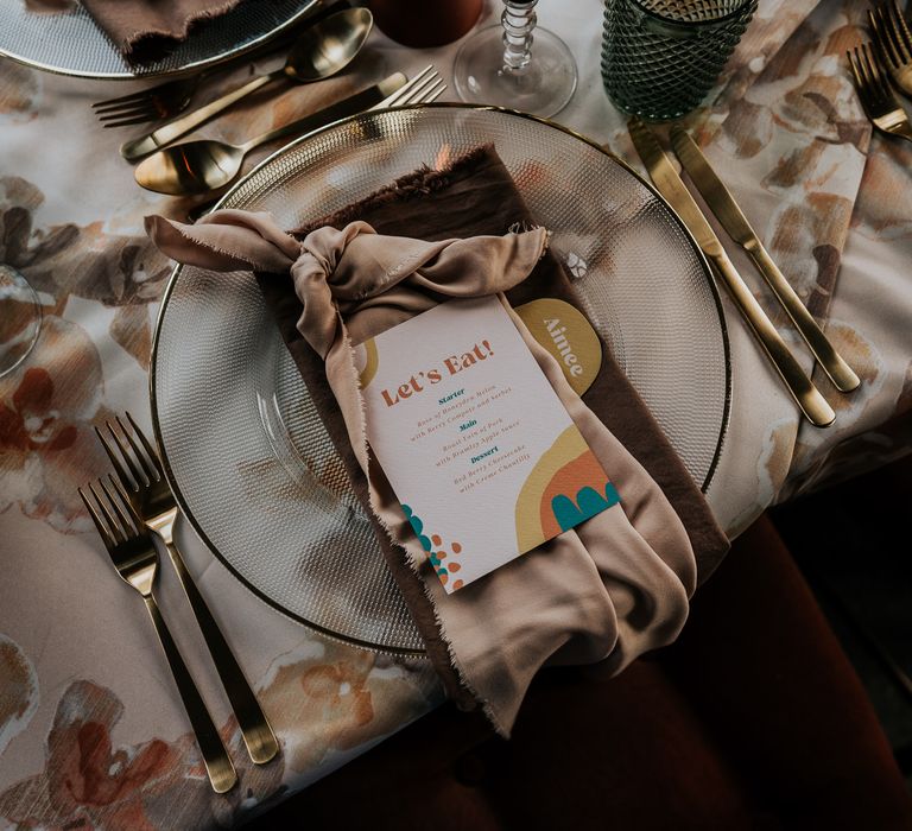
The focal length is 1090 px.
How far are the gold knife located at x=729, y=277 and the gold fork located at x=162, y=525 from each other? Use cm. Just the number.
35.4
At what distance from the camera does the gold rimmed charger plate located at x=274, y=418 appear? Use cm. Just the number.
60.4
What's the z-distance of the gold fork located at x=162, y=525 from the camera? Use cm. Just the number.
60.4
